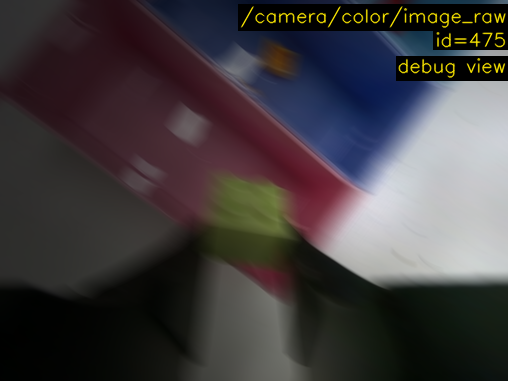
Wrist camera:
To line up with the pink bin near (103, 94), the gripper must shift left.
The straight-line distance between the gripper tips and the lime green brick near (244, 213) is 28 mm.
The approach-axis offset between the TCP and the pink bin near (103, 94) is 100 mm.
